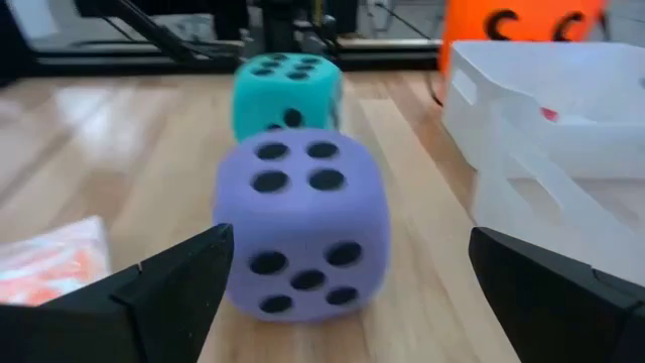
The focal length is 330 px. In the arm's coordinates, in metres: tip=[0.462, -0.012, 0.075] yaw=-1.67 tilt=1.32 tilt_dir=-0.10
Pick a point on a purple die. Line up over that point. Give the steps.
Purple die: pixel (300, 201)
Going straight down, the gripper lands: below the picture
Gap right in the picture ≈ -0.019 m
Gap up in the picture ≈ 0.031 m
Picture right, in the arm's axes = (cos(yaw), sin(yaw)) = (cos(-1.67), sin(-1.67)) = (-0.099, -0.995)
Picture up, in the arm's axes = (-sin(yaw), cos(yaw)) = (0.995, -0.099)
Move = gap right × picture right + gap up × picture up = -0.019 × (-0.099, -0.995) + 0.031 × (0.995, -0.099) = (0.033, 0.016) m
Goal = tip + move = (0.462, -0.012) + (0.033, 0.016) = (0.495, 0.004) m
Length of the move = √(0.033² + 0.016²) = 0.037 m
Lined up to begin with (within 0.02 m)? 0.037 ≥ 0.02, so no
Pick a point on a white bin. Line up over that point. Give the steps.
White bin: pixel (574, 79)
Going straight down, the gripper lands: below the picture
Gap right in the picture ≈ 0.264 m
Gap up in the picture ≈ 0.276 m
Picture right, in the arm's axes = (cos(yaw), sin(yaw)) = (cos(-1.67), sin(-1.67)) = (-0.099, -0.995)
Picture up, in the arm's axes = (-sin(yaw), cos(yaw)) = (0.995, -0.099)
Move = gap right × picture right + gap up × picture up = 0.264 × (-0.099, -0.995) + 0.276 × (0.995, -0.099) = (0.248, -0.290) m
Goal = tip + move = (0.462, -0.012) + (0.248, -0.290) = (0.710, -0.302) m
Length of the move = √(0.248² + (-0.290)²) = 0.382 m
Lined up to begin with (within 0.02 m)? 0.382 ≥ 0.02, so no
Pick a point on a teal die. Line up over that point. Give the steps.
Teal die: pixel (287, 87)
Going straight down, the gripper lands: below the picture
Gap right in the picture ≈ -0.037 m
Gap up in the picture ≈ 0.156 m
Picture right, in the arm's axes = (cos(yaw), sin(yaw)) = (cos(-1.67), sin(-1.67)) = (-0.099, -0.995)
Picture up, in the arm's axes = (-sin(yaw), cos(yaw)) = (0.995, -0.099)
Move = gap right × picture right + gap up × picture up = -0.037 × (-0.099, -0.995) + 0.156 × (0.995, -0.099) = (0.159, 0.021) m
Goal = tip + move = (0.462, -0.012) + (0.159, 0.021) = (0.621, 0.009) m
Length of the move = √(0.159² + 0.021²) = 0.160 m
Lined up to begin with (within 0.02 m)? 0.160 ≥ 0.02, so no
